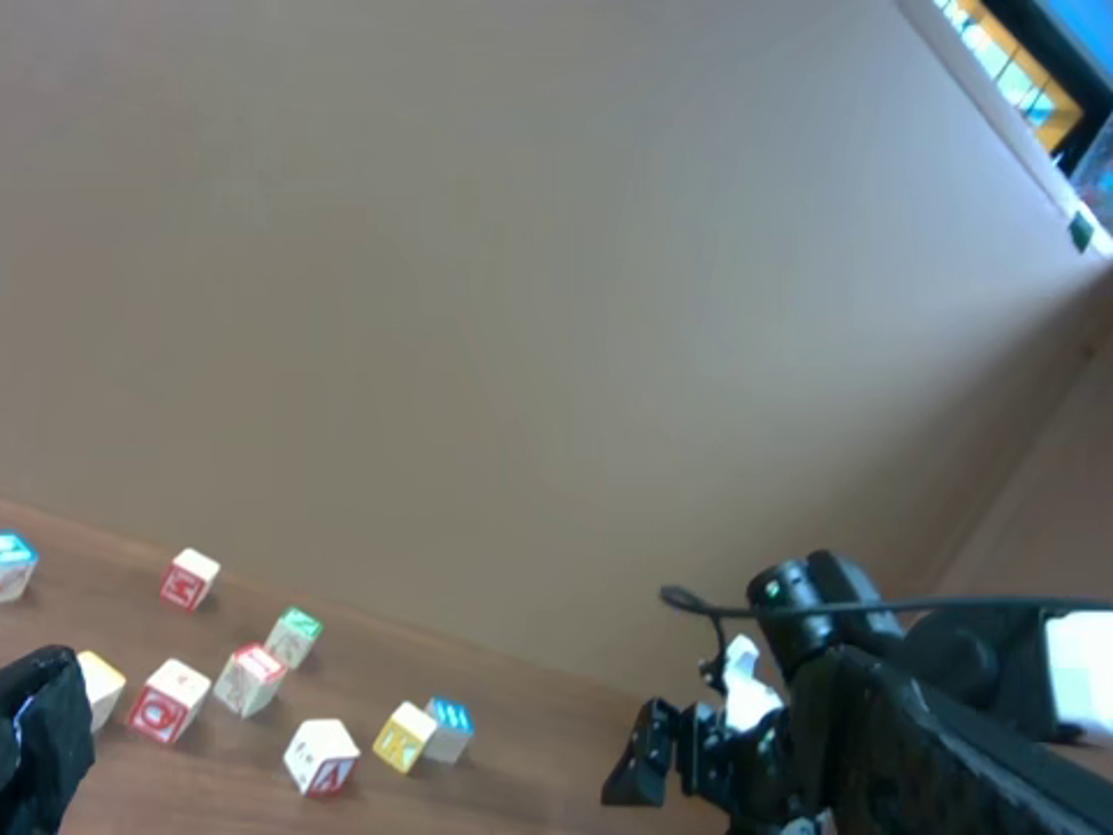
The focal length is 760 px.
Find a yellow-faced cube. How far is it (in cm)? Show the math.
Pixel: (406, 731)
Opposite edges: (388, 761), (421, 711)
Size in pixels = sqrt((421 - 388)^2 + (761 - 711)^2) = 60 px
Actual size: about 4.0 cm
Depth = focal length * actual size / size in pixels = 760 * 4.0 / 60 = 50.7 cm
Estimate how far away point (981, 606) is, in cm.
37.5
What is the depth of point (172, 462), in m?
0.61
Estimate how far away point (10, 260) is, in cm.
52.7
